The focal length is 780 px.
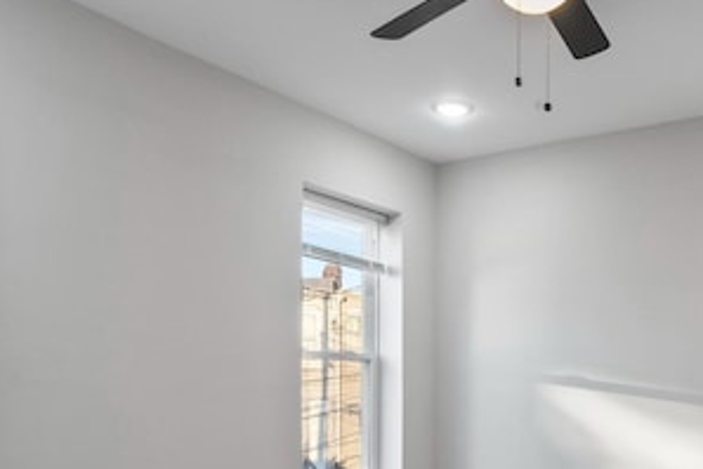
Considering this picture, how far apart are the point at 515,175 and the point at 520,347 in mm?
1047

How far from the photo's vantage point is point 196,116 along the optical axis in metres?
3.76

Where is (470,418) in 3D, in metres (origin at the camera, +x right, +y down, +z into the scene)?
(0.73, 1.13, 4.71)

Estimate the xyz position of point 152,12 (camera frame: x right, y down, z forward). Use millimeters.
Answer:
(-737, -840, 3393)

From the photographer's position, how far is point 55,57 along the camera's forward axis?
10.8ft

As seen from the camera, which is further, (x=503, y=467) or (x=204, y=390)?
(x=503, y=467)

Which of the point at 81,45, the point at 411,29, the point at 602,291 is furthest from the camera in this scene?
the point at 602,291

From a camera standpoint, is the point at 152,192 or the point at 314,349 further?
the point at 314,349

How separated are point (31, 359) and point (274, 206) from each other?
55.1 inches

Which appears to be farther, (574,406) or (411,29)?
(574,406)

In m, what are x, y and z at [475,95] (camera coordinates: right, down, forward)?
(0.63, -0.68, 3.95)

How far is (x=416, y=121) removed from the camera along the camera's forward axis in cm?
438

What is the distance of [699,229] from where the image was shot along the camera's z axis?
389 centimetres

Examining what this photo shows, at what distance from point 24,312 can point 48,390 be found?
0.96 feet

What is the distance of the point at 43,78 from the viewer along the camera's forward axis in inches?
128

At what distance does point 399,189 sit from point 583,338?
56.3 inches

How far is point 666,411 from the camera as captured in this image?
385 centimetres

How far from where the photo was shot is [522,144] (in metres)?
4.66

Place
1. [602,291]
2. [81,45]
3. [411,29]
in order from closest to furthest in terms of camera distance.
[411,29] < [81,45] < [602,291]

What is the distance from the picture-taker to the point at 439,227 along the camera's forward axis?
507 cm

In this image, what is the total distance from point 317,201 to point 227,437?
1408mm

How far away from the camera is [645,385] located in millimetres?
3961

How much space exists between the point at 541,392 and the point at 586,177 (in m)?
1.27
